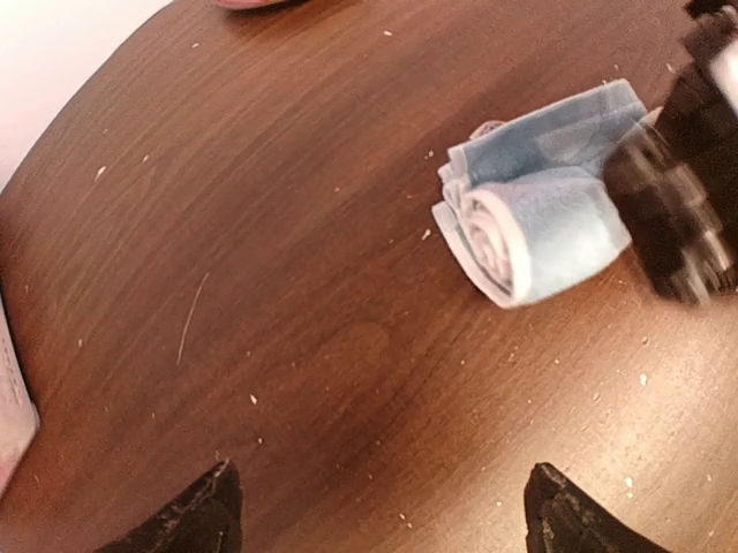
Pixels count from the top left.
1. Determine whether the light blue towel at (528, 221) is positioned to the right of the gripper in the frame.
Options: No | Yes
Yes
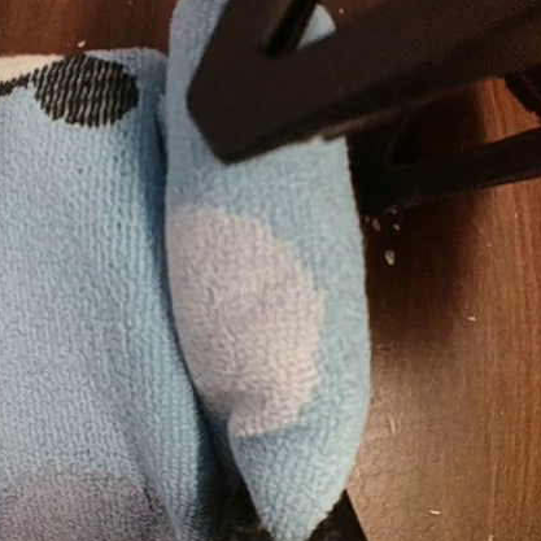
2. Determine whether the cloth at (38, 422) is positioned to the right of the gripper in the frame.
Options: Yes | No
No
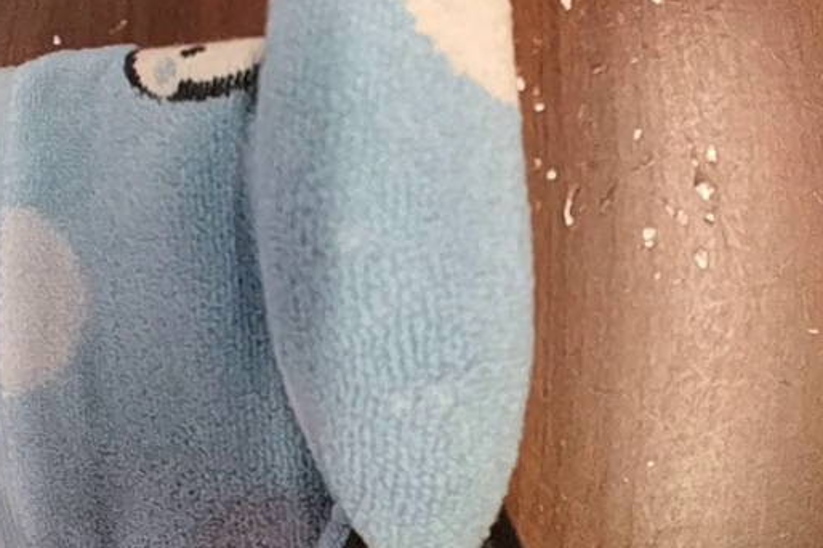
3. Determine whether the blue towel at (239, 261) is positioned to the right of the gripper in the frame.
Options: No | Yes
No
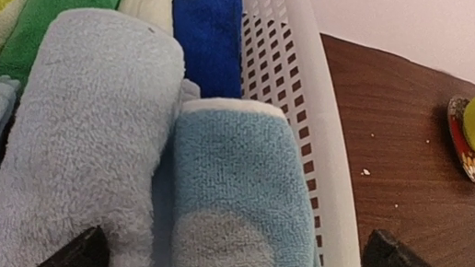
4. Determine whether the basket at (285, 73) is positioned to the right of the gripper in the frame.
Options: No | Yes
Yes
